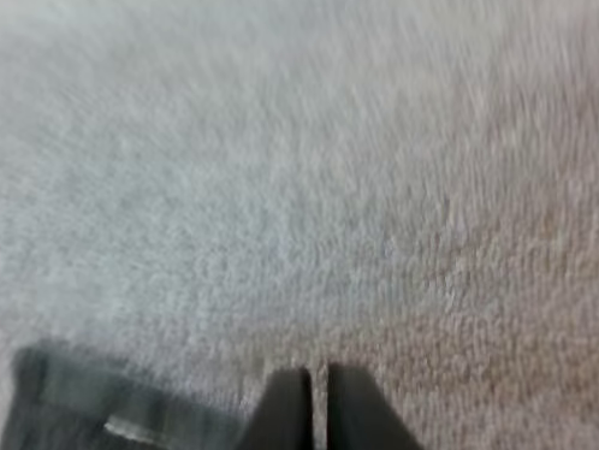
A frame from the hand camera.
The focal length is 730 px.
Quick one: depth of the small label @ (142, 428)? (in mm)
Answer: Looks like 207 millimetres.
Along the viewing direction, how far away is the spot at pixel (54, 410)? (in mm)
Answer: Close to 215 millimetres.
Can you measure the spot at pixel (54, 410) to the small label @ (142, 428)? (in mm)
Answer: The distance is about 29 millimetres.
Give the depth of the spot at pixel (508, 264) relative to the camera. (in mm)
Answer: I'd say 194 millimetres.
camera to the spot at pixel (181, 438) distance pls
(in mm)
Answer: It's roughly 201 millimetres from the lens.
